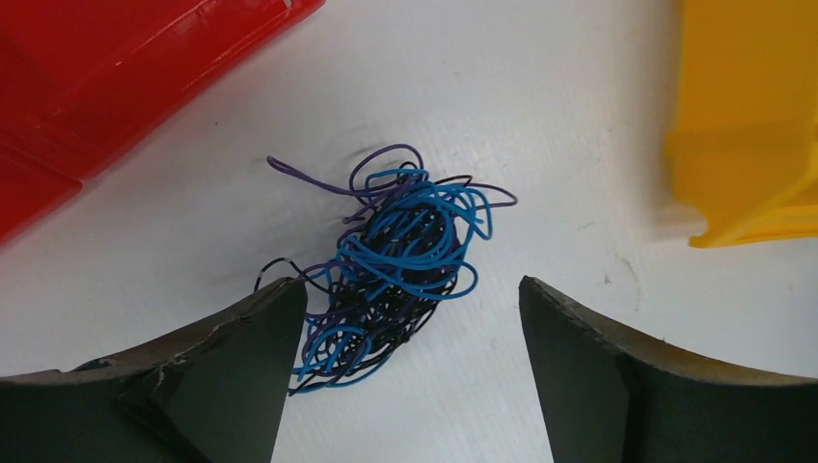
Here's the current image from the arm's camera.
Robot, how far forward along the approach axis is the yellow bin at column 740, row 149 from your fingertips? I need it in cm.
About 7.1 cm along the axis.
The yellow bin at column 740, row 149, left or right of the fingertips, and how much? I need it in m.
Something like 0.151 m right.
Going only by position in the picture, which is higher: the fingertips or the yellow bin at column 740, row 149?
In the picture, the yellow bin at column 740, row 149 appears higher than the fingertips.
